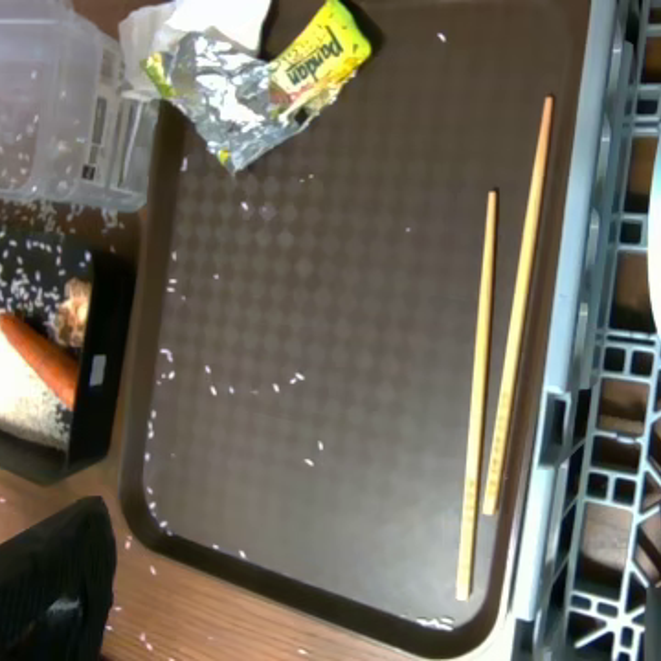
[request] How far in the gripper's pointing direction does the chopstick near (494, 478) lie beyond the fingertips? Give it in millimetres. Number only.
[reply] 205
[request] Does the chopstick near (494, 478) sit on the left-hand side of the gripper in this picture?
[reply] No
